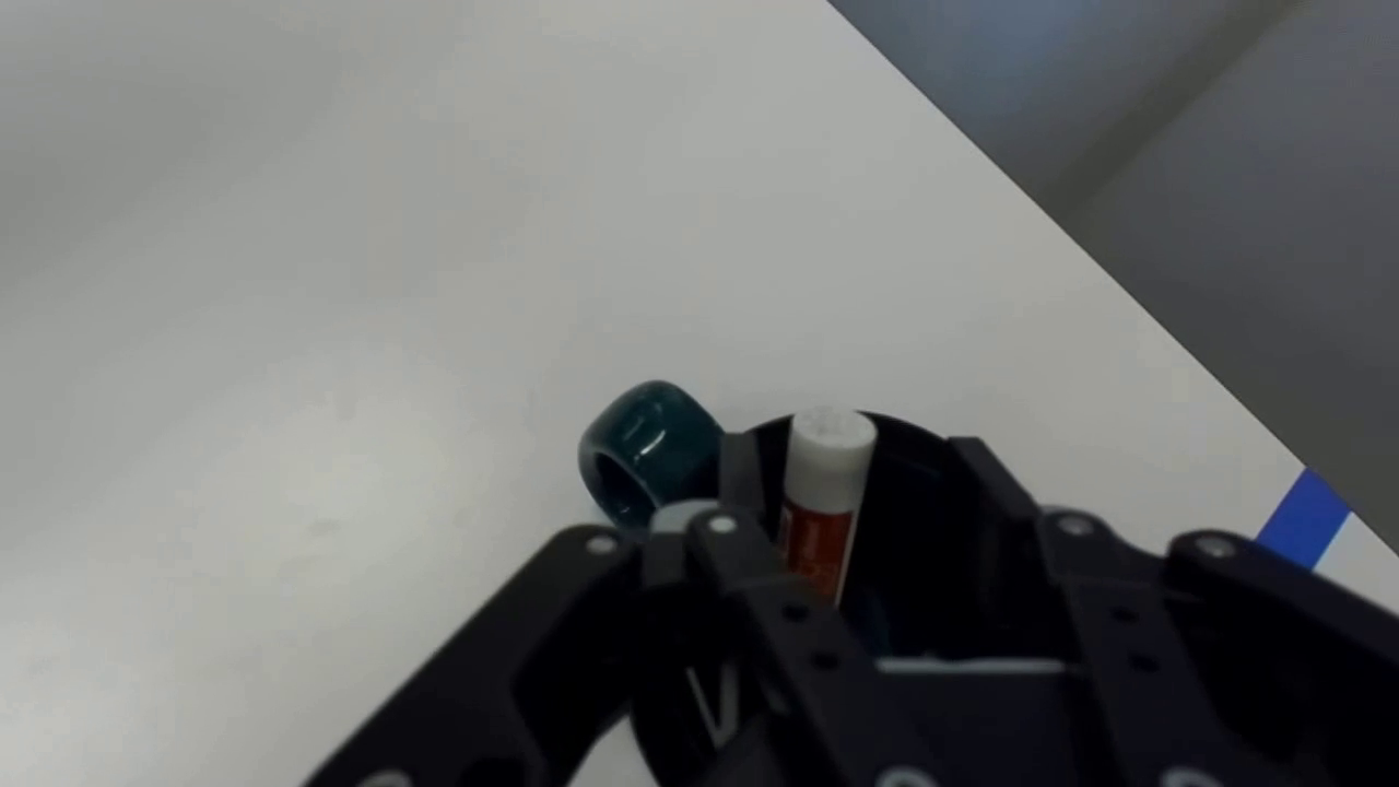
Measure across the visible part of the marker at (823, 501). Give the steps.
Actual size ~ 1.7 cm
Edges: (783, 493), (860, 510)
Apparent size = sqrt((860 - 783)**2 + (510 - 493)**2) = 79 px
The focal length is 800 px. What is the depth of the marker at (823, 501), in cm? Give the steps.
Depth = focal length * actual size / apparent size = 800 * 1.7 / 79 = 17.2 cm
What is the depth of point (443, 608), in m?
0.25
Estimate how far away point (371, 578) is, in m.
0.25
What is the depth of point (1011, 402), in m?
0.31
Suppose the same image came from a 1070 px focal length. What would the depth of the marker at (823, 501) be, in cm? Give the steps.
Depth = focal length * actual size / apparent size = 1070 * 1.7 / 79 = 23.0 cm
